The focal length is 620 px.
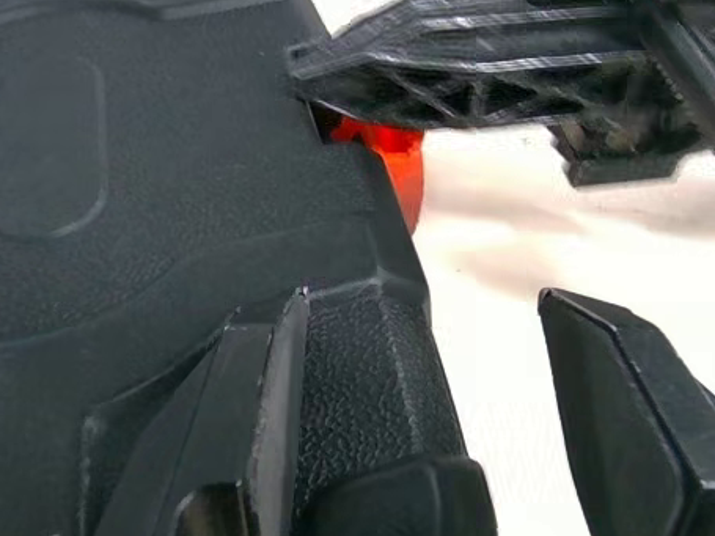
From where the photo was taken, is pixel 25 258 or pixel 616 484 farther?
pixel 25 258

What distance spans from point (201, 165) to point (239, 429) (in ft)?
0.249

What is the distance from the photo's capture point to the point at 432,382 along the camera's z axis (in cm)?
10.6

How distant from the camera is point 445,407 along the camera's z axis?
105 mm

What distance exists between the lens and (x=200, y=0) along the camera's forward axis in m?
0.161

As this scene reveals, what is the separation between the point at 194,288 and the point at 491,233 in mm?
107

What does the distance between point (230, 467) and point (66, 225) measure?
2.99 inches

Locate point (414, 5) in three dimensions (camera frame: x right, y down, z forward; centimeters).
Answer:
(1.2, -5.6, 13.3)

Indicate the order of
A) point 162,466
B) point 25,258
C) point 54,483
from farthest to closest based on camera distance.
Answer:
point 25,258
point 54,483
point 162,466

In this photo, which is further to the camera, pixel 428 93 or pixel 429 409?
pixel 428 93

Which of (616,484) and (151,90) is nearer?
(616,484)

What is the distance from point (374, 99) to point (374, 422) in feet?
0.240

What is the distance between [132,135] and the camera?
0.135 m

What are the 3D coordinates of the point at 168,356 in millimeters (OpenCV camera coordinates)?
(-31, 15, 104)

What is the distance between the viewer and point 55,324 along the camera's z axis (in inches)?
4.25

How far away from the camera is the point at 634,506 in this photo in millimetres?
70

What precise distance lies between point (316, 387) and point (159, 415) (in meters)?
0.034

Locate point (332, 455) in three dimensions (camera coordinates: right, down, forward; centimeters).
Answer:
(-0.4, 2.9, 9.5)

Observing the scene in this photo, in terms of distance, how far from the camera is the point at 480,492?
9.3 cm

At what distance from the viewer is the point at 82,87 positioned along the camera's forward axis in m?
0.144

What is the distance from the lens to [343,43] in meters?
0.134

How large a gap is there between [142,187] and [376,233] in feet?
0.159

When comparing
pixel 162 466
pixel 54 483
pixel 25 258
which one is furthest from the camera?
pixel 25 258
